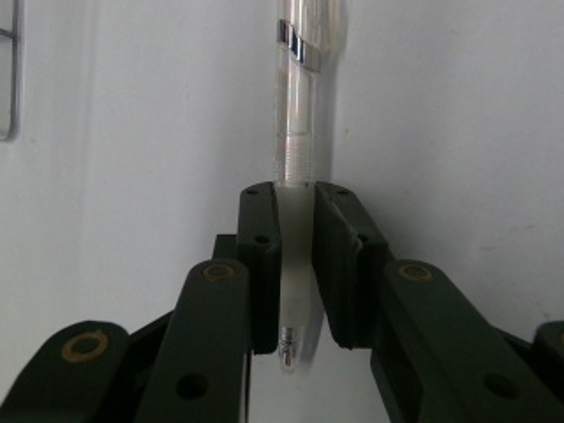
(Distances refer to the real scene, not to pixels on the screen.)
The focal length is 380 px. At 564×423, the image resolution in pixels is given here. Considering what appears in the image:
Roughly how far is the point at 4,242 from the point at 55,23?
0.324 feet

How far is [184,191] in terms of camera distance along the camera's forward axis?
0.424 feet

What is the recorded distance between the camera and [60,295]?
159mm

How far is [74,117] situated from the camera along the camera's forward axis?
14.5cm

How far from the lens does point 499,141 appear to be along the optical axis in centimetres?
9.3

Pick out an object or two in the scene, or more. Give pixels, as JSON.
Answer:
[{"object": "silver band", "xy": [298, 46]}]

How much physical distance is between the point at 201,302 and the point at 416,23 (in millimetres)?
85

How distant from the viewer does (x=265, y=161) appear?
117 millimetres

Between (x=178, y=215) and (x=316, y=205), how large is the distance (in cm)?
5.7

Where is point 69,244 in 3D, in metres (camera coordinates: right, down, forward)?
(-0.087, 0.013, 0.153)

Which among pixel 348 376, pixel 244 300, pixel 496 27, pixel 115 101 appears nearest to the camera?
pixel 244 300

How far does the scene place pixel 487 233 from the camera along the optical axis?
97 millimetres

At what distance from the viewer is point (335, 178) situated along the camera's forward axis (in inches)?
3.96

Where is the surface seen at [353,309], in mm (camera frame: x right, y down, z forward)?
(15, 20, 79)

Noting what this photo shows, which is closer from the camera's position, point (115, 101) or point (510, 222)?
point (510, 222)

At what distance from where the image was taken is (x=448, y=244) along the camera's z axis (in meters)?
0.100

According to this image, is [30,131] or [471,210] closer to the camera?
[471,210]
